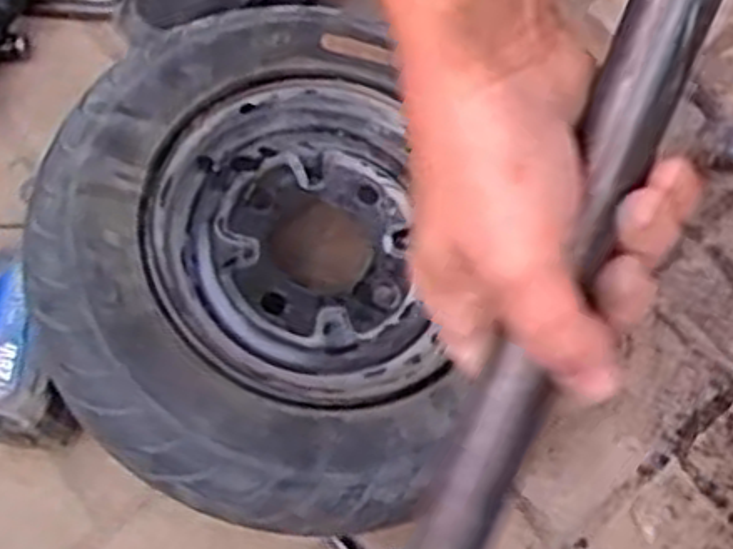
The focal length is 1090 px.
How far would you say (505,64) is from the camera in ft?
1.014

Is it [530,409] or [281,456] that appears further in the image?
[281,456]

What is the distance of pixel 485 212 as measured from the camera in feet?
1.015

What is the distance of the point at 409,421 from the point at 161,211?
0.194 meters

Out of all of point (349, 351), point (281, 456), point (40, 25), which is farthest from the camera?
point (40, 25)

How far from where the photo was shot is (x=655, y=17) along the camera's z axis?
311 mm

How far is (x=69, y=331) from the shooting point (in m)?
0.614

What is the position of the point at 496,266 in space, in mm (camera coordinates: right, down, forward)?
(37, -2, 308)

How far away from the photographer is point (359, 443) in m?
0.617

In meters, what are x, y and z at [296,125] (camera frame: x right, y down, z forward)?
(-0.045, -0.097, 0.717)

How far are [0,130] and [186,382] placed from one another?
1.054 ft

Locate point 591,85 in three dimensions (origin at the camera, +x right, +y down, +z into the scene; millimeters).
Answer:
(69, -58, 329)

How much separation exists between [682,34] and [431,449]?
0.359 metres

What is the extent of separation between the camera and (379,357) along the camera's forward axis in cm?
67.0

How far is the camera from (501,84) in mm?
308

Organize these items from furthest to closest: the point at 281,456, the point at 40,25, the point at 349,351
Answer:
the point at 40,25
the point at 349,351
the point at 281,456

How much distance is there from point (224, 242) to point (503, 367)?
36.4 cm

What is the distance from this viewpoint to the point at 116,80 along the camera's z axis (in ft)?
2.226

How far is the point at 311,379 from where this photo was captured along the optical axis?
0.643m

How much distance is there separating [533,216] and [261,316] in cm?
38.2

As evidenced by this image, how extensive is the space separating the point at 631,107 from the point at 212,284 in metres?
0.392

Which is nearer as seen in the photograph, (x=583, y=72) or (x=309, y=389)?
(x=583, y=72)
